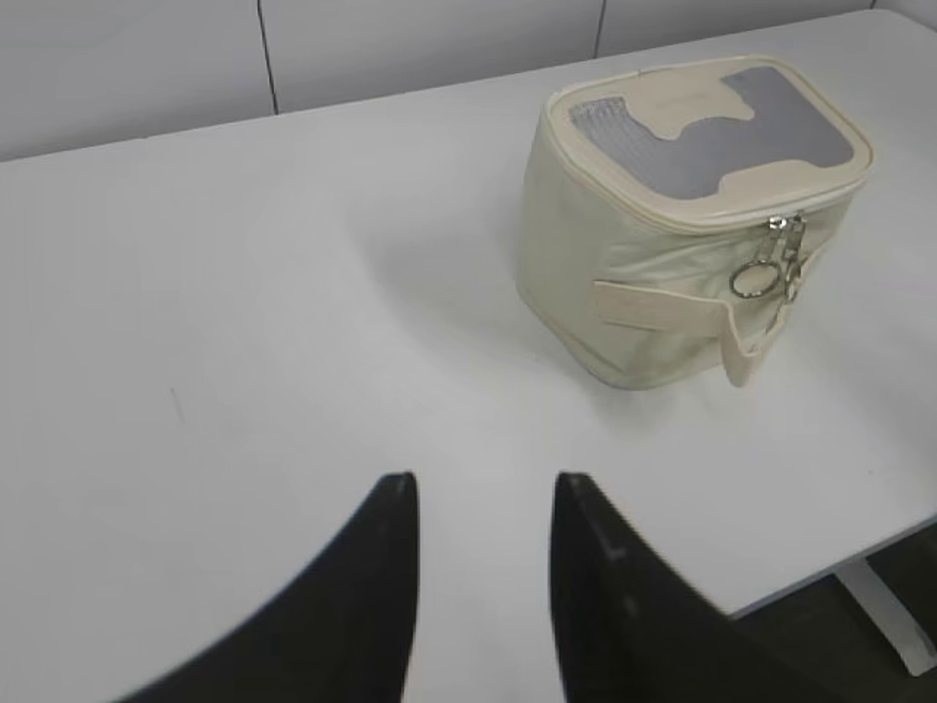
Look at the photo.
The approach depth from the fingertips to the bag at (688, 220) is about twenty-six centimetres.
The bag at (688, 220) is positioned to the gripper's right.
